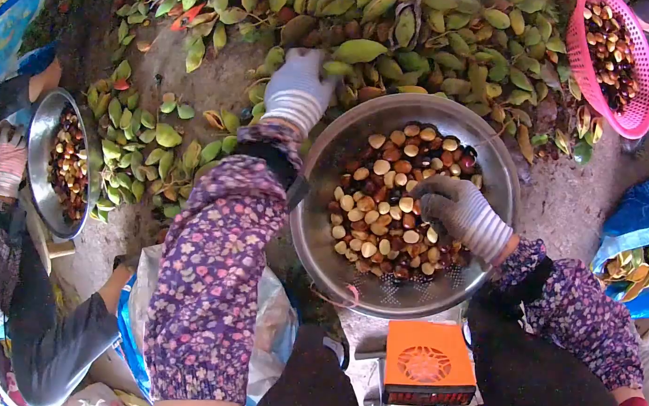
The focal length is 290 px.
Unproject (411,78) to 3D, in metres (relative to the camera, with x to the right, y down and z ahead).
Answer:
(0.130, -0.195, 0.403)

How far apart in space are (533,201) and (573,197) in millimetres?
125

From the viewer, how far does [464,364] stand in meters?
0.220

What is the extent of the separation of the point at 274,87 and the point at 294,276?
0.338 metres

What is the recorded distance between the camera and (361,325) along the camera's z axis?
576 mm

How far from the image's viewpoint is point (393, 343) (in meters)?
0.265

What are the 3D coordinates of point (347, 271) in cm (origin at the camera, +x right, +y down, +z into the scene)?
(3.9, 11.8, 48.7)

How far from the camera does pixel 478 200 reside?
0.987 feet

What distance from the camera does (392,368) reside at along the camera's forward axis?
229mm

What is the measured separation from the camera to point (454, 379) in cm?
20.3

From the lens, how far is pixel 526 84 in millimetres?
391

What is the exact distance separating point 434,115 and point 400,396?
1.247ft

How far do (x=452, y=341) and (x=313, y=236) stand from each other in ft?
0.940

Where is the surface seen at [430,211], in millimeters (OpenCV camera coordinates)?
(129, 10, 334)

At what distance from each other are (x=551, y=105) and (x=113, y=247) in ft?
3.420

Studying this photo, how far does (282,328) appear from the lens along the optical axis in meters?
0.470

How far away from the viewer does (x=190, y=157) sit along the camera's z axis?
48.7cm
